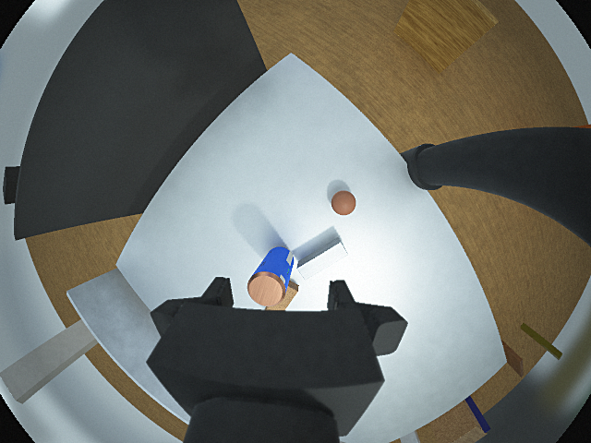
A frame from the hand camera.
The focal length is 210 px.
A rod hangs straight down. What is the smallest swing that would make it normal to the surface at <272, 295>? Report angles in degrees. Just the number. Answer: 0
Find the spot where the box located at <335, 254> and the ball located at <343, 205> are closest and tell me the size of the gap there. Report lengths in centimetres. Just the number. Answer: 4
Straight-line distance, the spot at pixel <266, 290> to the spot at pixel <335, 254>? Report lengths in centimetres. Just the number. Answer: 14
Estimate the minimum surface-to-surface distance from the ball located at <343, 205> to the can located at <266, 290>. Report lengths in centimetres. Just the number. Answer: 11
